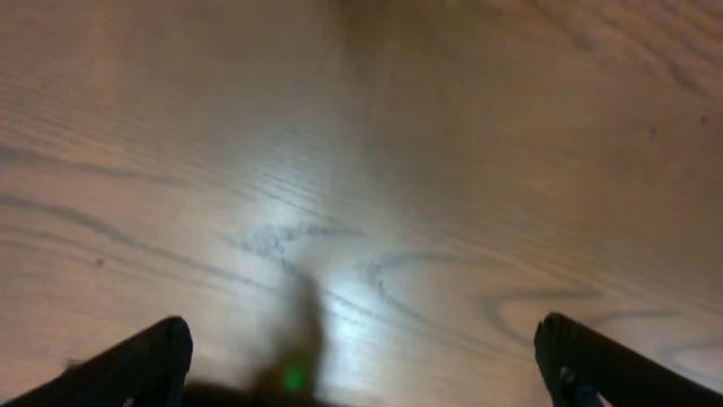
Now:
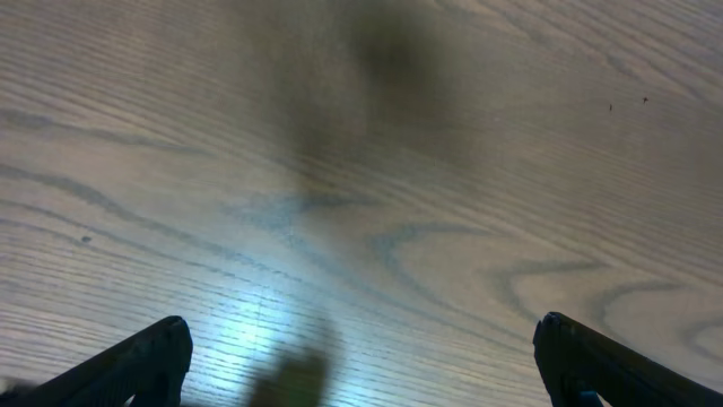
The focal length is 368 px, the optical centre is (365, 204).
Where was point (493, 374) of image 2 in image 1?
[467, 375]
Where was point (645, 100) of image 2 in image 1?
[704, 120]
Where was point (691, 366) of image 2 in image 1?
hidden
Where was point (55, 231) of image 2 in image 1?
[72, 254]
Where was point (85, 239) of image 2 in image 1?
[99, 261]
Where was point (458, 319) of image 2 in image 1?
[439, 334]
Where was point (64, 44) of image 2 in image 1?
[30, 70]
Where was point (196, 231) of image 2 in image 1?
[195, 256]
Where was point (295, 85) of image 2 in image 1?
[279, 111]
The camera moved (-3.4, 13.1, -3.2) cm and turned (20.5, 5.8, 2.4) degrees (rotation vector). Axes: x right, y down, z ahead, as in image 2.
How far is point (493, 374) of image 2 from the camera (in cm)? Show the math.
Same point in image 1: (467, 375)
Lens distortion: small
With the camera's turn undone = (467, 375) rotated by (-20.5, -5.8, -2.4) degrees = (462, 563)
Shift in y = 563 - 374 = 189 px
Pixels from centre = 563 - 204 = 359 px
Depth = (focal length * move down - pixels from centre * move ahead) / shift = (368 * 13.1 - 359 * (-3.2)) / 189 = (4820.8 - (-1148.8)) / 189 = 5969.6 / 189 = 31.6 cm
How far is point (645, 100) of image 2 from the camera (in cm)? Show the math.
Same point in image 1: (704, 120)
Lens distortion: small
With the camera's turn undone = (704, 120) rotated by (-20.5, -5.8, -2.4) degrees = (634, 243)
Shift in y = 243 - 100 = 143 px
Pixels from centre = 243 - 204 = 39 px
Depth = (focal length * move down - pixels from centre * move ahead) / shift = (368 * 13.1 - 39 * (-3.2)) / 143 = (4820.8 - (-124.8)) / 143 = 4945.6 / 143 = 34.6 cm
